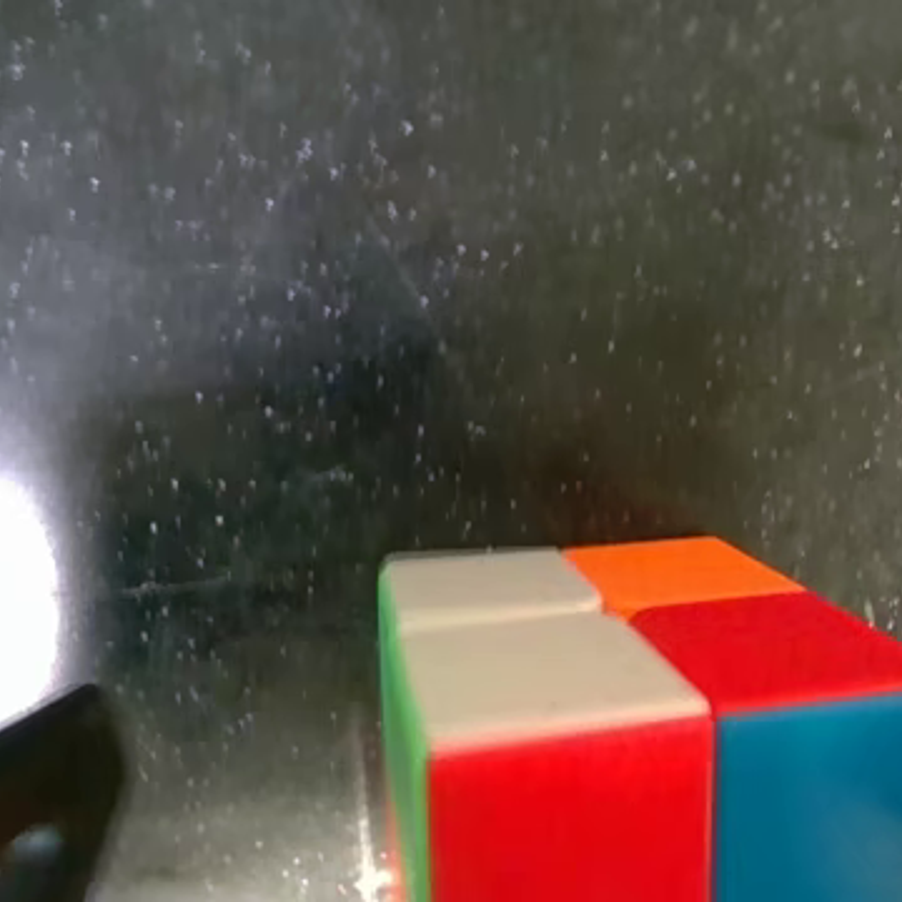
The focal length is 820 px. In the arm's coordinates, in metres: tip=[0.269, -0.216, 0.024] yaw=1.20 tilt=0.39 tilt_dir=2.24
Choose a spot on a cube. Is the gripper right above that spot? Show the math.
Cube: at (838, 712)
Going straight down, the gripper lands at: (494, 710)
Offset right in the picture ≈ 0.024 m
Offset up in the picture ≈ 0.014 m
Picture right, in the arm's axes = (cos(yaw), sin(yaw)) = (cos(1.20), sin(1.20)) = (0.362, 0.932)
Picture up, in the arm's axes = (-sin(yaw), cos(yaw)) = (-0.932, 0.362)
Move = offset right × picture right + offset up × picture up = 0.024 × (0.362, 0.932) + 0.014 × (-0.932, 0.362) = (-0.004, 0.027) m
Target = tip + move = (0.269, -0.216) + (-0.004, 0.027) = (0.265, -0.189) m
Length of the move = √((-0.004)² + 0.027²) = 0.027 m
Lined up (within 0.02 m)? 0.027 ≥ 0.02, so no
